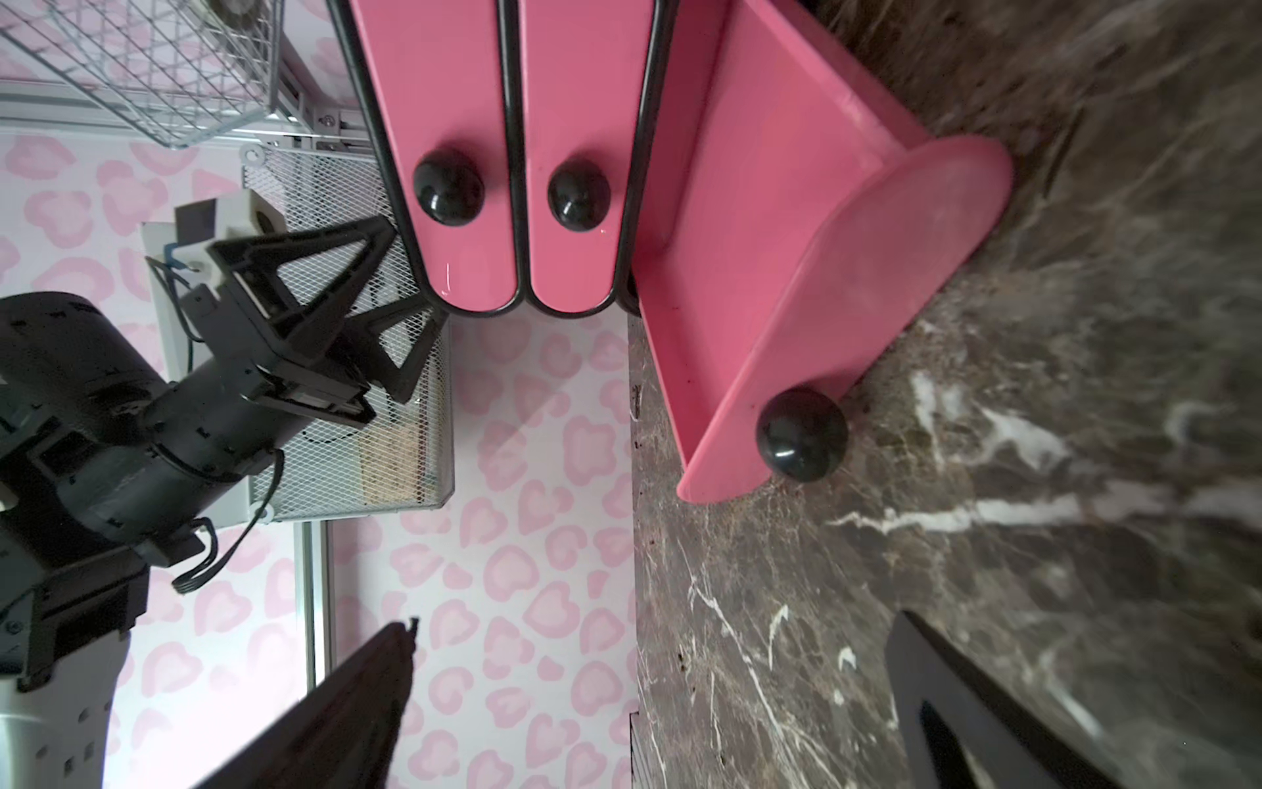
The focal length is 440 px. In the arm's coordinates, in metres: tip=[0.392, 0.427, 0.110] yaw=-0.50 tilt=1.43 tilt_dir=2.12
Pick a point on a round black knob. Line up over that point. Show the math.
Round black knob: at (802, 434)
Where the gripper would land: (1018, 623)
Error right in the image ≈ -0.040 m
Error up in the image ≈ 0.042 m
Image right, in the arm's axes = (cos(yaw), sin(yaw)) = (cos(-0.50), sin(-0.50)) = (0.878, -0.479)
Image up, in the arm's axes = (-sin(yaw), cos(yaw)) = (0.479, 0.878)
Move = error right · image right + error up · image up = -0.040 · (0.878, -0.479) + 0.042 · (0.479, 0.878) = (-0.015, 0.056) m
New position = tip + move = (0.392, 0.427) + (-0.015, 0.056) = (0.377, 0.483) m
Distance to move = √((-0.015)² + 0.056²) = 0.058 m
Lined up to begin with (within 0.02 m)? 0.058 ≥ 0.02, so no
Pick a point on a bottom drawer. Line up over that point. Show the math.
Bottom drawer: at (786, 204)
Where the gripper would land: (1018, 623)
Error right in the image ≈ -0.071 m
Error up in the image ≈ 0.130 m
Image right, in the arm's axes = (cos(yaw), sin(yaw)) = (cos(-0.50), sin(-0.50)) = (0.878, -0.479)
Image up, in the arm's axes = (-sin(yaw), cos(yaw)) = (0.479, 0.878)
Move = error right · image right + error up · image up = -0.071 · (0.878, -0.479) + 0.130 · (0.479, 0.878) = (0.000, 0.148) m
New position = tip + move = (0.392, 0.427) + (0.000, 0.148) = (0.392, 0.575) m
Distance to move = √(0.000² + 0.148²) = 0.148 m
Lined up to begin with (within 0.02 m)? 0.148 ≥ 0.02, so no
